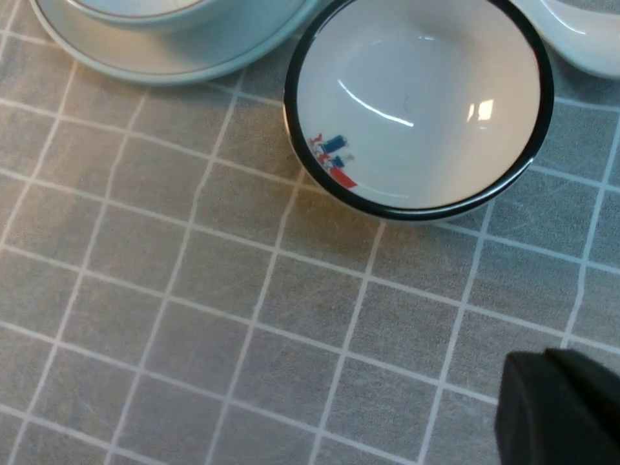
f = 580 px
Relative to the camera, pixel [80, 183] sits at a depth of 32.2 cm.
Measured from the camera, the farther of pixel [121, 245] and pixel [506, 85] is pixel [121, 245].
From the lens, pixel [551, 310] is about 27.5 cm away.
The estimated depth of pixel [327, 154] from the camera is 26.4 cm.
The distance from the camera to pixel [295, 336] is 28.9 cm.
